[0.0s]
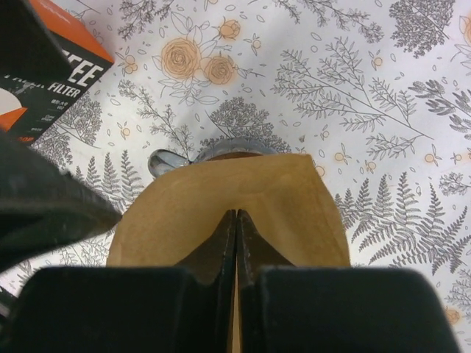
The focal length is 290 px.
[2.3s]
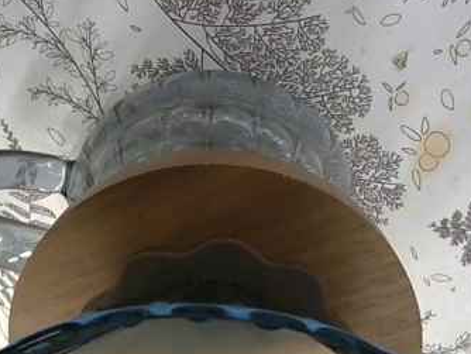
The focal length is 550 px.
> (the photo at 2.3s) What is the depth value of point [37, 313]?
12.6cm.
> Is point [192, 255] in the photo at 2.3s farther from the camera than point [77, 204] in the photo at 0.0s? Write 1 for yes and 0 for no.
1
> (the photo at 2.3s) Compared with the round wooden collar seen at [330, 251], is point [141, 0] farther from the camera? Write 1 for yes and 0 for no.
1
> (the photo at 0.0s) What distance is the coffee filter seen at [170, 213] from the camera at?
12.7cm.
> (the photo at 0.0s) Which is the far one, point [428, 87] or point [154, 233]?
Point [428, 87].
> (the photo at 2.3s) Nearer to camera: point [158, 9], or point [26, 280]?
Point [26, 280].
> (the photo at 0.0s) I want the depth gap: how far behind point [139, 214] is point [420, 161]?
16.1cm.
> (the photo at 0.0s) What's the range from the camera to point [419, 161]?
28.4cm.
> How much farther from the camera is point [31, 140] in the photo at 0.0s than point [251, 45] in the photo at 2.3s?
8.5cm.
